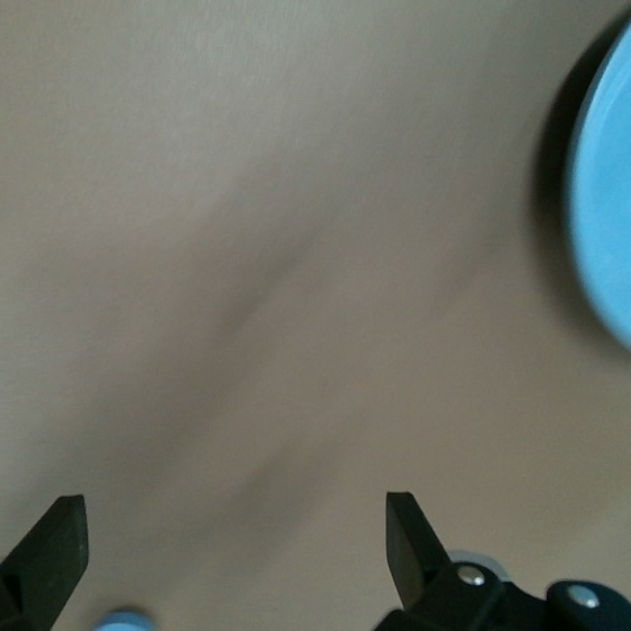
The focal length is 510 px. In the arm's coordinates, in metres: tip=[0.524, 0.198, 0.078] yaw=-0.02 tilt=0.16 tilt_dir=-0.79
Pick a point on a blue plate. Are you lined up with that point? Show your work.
Blue plate: pixel (627, 178)
Where the gripper would land: (224, 403)
Gap right in the image ≈ 0.197 m
Gap up in the image ≈ 0.103 m
Image right, in the arm's axes = (cos(yaw), sin(yaw)) = (cos(-0.02), sin(-0.02)) = (1.000, -0.020)
Image up, in the arm's axes = (-sin(yaw), cos(yaw)) = (0.020, 1.000)
Move = gap right * image right + gap up * image up = 0.197 * (1.000, -0.020) + 0.103 * (0.020, 1.000) = (0.199, 0.099) m
Goal = tip + move = (0.524, 0.198) + (0.199, 0.099) = (0.723, 0.297) m
Length of the move = sqrt(0.199^2 + 0.099^2) = 0.222 m
Lined up (within 0.02 m)? 0.222 >= 0.02, so no
